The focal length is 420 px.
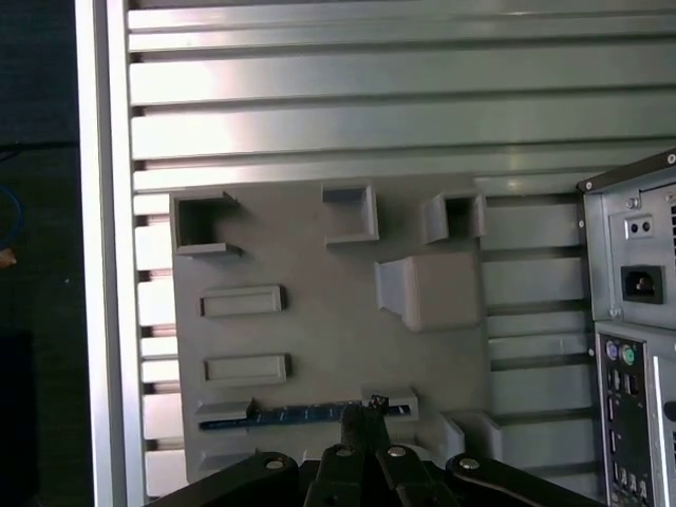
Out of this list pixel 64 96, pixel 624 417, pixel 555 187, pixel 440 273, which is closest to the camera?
pixel 440 273

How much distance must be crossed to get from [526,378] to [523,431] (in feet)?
0.12

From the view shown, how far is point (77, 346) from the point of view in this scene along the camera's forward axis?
107.4 centimetres

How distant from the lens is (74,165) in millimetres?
1097

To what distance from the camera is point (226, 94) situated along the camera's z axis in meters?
0.30

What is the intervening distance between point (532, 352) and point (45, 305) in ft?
3.90

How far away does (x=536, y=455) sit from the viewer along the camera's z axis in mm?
300

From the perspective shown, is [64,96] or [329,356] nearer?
[329,356]

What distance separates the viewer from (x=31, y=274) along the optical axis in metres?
1.08

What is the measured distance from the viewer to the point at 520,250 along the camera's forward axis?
0.31m

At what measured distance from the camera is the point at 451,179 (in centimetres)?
30.2

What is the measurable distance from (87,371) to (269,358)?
1020mm

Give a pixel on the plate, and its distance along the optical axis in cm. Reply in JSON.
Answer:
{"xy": [326, 338], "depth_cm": 29.2}

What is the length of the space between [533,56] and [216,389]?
13.14 inches

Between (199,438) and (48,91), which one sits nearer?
(199,438)

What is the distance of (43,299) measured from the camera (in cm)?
108.0

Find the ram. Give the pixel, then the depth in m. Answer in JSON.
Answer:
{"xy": [284, 417], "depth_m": 0.273}

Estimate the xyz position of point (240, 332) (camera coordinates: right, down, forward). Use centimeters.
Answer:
(-6.6, 5.0, 28.9)

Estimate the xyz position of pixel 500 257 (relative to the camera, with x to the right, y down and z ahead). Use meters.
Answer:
(0.120, -0.001, 0.306)
